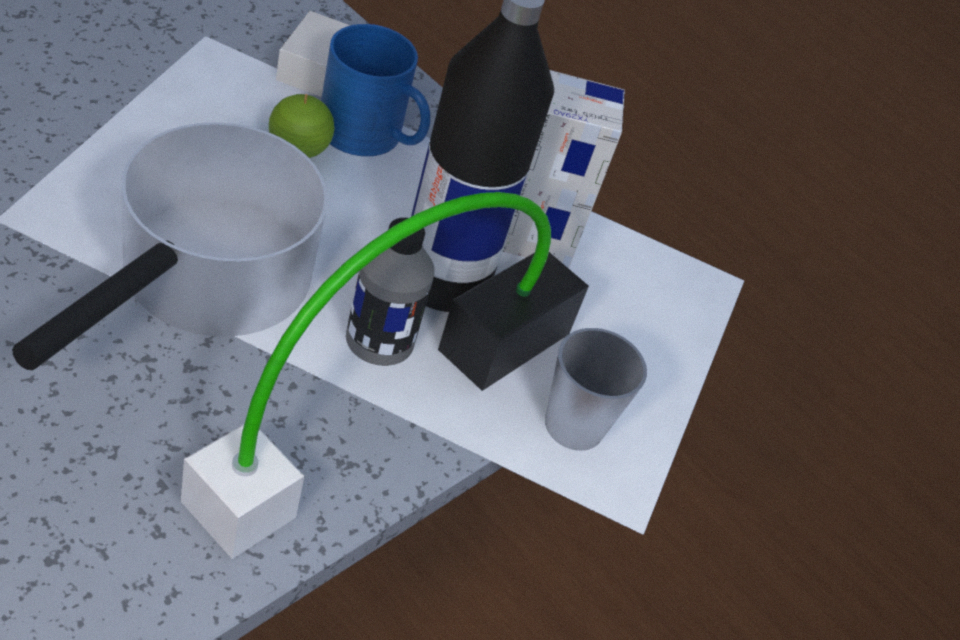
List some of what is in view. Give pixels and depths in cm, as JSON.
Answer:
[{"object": "box", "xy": [307, 53], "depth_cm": 129.5}, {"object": "pot", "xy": [212, 215], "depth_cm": 116.2}]

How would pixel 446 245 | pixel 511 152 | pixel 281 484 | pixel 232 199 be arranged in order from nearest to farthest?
pixel 281 484 → pixel 511 152 → pixel 446 245 → pixel 232 199

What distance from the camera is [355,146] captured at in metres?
1.26

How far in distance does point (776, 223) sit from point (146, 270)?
189.9 centimetres

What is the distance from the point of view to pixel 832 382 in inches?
93.09

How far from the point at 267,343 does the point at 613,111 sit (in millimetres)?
366

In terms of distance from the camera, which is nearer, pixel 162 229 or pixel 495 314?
pixel 495 314

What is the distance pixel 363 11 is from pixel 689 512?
1395 millimetres

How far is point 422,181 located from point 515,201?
0.14 meters

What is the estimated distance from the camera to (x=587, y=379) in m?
1.09

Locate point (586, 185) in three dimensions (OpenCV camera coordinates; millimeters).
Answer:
(97, -122, 1148)

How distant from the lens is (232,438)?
3.064ft

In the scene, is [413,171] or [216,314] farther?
[413,171]

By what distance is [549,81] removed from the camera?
1.00 meters

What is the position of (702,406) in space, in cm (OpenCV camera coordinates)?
(39.7, 15.4, 225.1)

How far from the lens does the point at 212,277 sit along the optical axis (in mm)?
1017

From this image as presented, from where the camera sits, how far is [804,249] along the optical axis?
261.0cm

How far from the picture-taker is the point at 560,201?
3.824ft
